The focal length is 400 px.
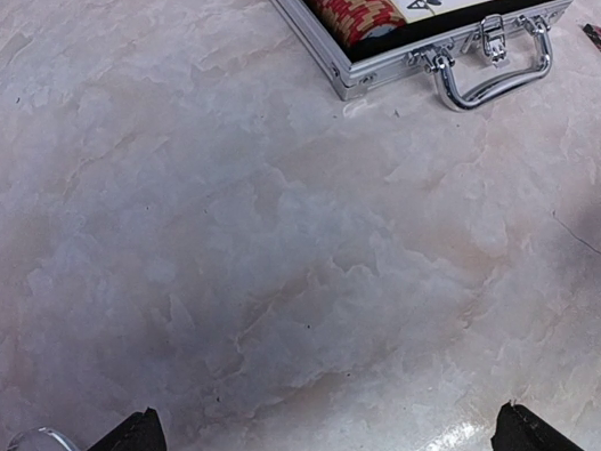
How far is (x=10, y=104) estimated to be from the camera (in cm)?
23.7

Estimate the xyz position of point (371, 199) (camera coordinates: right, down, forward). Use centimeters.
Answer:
(3.8, -1.4, 21.5)

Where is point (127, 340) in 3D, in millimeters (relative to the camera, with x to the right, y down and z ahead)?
(-93, 60, 195)

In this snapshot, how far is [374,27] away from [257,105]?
81 millimetres

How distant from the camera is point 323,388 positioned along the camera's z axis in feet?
0.620

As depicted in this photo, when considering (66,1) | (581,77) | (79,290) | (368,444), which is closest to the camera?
(368,444)

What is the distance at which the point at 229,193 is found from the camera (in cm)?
21.6

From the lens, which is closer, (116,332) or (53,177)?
(116,332)

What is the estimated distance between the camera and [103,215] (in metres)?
0.214

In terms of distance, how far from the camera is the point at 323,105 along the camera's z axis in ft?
0.754

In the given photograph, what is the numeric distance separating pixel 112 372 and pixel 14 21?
30.7 cm

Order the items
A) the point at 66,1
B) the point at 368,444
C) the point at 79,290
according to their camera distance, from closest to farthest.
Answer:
1. the point at 368,444
2. the point at 79,290
3. the point at 66,1

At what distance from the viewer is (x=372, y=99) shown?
231 mm

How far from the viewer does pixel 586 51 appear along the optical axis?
248 millimetres

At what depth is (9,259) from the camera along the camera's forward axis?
0.679 ft

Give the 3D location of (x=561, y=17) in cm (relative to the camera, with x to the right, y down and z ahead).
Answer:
(21.6, -17.7, 25.7)

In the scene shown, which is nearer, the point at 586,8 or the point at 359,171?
the point at 359,171

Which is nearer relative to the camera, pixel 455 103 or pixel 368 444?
pixel 368 444

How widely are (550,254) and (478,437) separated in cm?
11.3

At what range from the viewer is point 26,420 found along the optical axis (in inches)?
7.14

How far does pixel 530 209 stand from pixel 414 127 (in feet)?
0.281

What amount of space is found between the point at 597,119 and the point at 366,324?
225 millimetres
